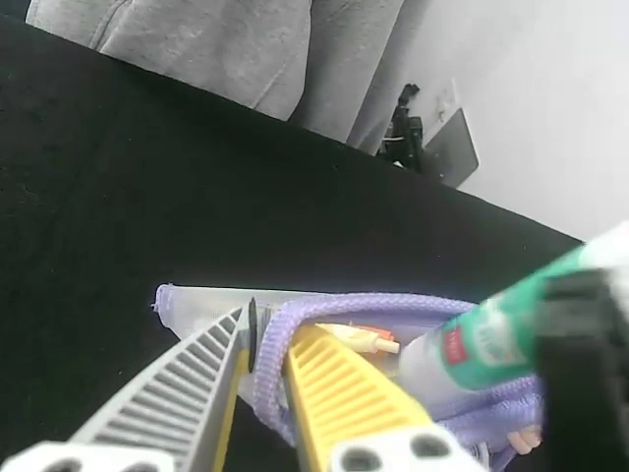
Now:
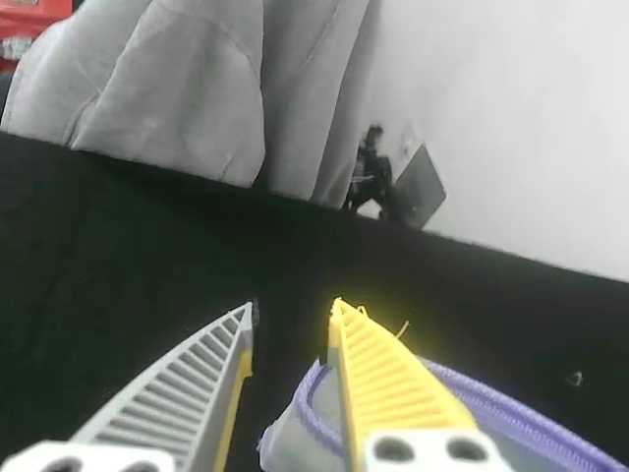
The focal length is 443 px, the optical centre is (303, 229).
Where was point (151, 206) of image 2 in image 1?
[180, 127]
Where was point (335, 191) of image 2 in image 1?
[367, 143]
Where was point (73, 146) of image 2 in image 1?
[102, 49]
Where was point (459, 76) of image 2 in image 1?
[513, 37]
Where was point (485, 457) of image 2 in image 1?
on the gripper
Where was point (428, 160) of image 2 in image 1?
[464, 126]
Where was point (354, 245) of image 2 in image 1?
[390, 198]
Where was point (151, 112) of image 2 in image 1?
[190, 21]
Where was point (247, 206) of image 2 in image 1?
[281, 141]
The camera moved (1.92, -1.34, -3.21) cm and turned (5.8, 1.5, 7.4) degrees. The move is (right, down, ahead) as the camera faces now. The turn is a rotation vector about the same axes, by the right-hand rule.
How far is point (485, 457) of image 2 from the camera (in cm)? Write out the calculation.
In image 1: it moves with the camera, so can't triangulate
Depth by eye ≈ 7.3 cm
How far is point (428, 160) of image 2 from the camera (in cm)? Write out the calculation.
In image 1: (464, 126)
Lens distortion: small
With the camera's turn undone = (464, 126) rotated by (-5.8, -1.5, -7.4) degrees = (437, 154)
Shift in x = 437 − 428 = 9 px, too small to triangulate
Depth by eye ≈ 147.0 cm
